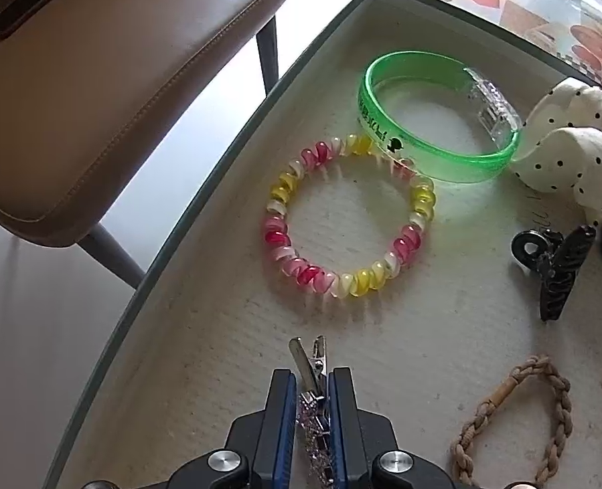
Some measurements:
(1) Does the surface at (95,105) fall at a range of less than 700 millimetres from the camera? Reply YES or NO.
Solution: YES
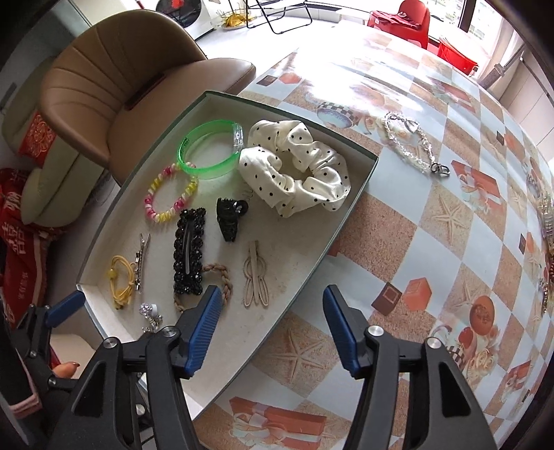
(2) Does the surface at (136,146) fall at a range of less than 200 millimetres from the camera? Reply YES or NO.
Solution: NO
